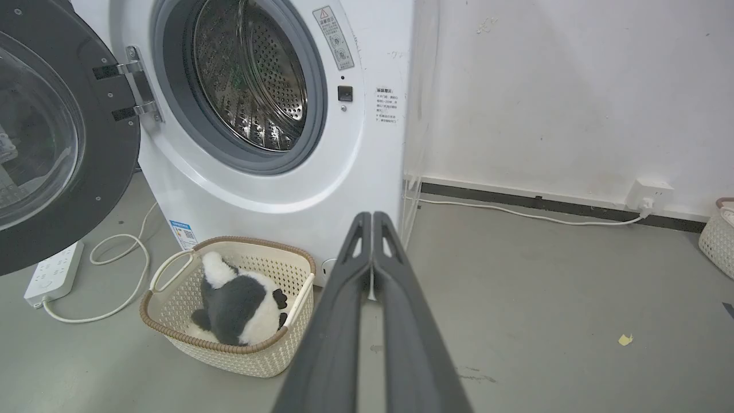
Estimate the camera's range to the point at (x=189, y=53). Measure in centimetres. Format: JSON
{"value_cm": 53.6}
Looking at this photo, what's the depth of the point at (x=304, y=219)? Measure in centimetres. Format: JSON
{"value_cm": 56.8}
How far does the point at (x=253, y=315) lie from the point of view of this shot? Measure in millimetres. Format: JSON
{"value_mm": 531}
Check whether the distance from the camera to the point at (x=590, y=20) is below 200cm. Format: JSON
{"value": true}
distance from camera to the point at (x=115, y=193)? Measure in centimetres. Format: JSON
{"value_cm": 53.2}
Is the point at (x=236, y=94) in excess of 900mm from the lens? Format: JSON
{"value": false}
